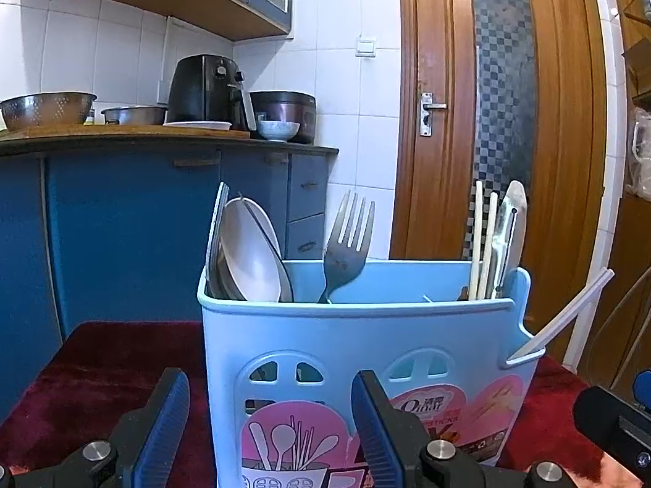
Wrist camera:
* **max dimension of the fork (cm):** 5.5
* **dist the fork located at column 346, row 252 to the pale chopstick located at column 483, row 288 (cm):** 9.4
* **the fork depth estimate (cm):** 20.3
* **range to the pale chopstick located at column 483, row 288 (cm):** 21.1
